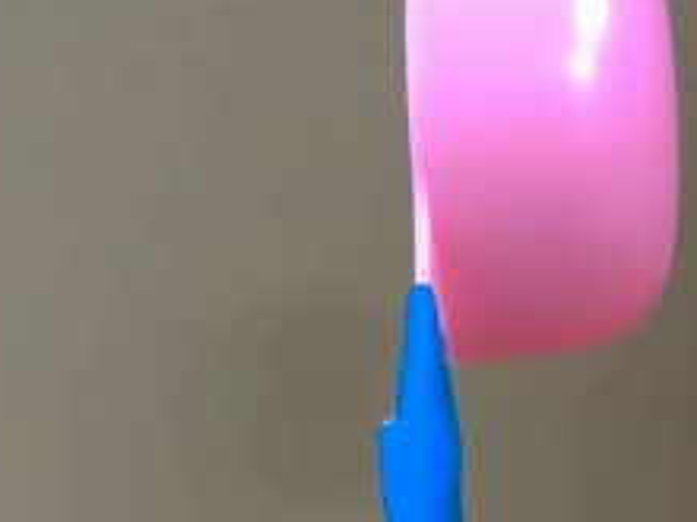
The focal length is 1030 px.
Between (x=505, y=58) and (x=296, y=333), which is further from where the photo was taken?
(x=296, y=333)

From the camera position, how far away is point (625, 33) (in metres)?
0.12

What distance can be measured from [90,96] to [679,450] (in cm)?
26.2

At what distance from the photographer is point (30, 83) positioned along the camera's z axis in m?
0.35

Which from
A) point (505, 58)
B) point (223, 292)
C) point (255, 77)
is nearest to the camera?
point (505, 58)

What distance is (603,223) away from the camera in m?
0.12

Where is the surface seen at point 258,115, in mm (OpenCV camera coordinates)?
(-29, -48, 349)

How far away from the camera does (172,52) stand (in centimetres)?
34.0

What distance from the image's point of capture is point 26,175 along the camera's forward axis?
0.36m

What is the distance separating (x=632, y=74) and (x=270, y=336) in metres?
0.28

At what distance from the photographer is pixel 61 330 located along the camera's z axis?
1.274ft

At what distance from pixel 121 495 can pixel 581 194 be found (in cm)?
33.9

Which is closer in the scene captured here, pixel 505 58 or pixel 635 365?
pixel 505 58

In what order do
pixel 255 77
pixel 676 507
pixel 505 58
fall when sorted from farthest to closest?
pixel 676 507
pixel 255 77
pixel 505 58

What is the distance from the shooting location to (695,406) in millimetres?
396

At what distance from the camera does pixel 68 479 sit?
419mm

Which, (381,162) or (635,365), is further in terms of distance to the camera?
(635,365)

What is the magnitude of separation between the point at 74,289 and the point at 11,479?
0.09m

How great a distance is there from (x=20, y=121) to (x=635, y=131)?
27.4cm

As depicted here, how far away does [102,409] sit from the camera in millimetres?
404

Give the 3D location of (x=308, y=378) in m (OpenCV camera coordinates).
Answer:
(-0.014, 0.045, 0.395)

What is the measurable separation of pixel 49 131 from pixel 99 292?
0.06m

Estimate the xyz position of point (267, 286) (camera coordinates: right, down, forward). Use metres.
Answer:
(-0.028, 0.009, 0.377)
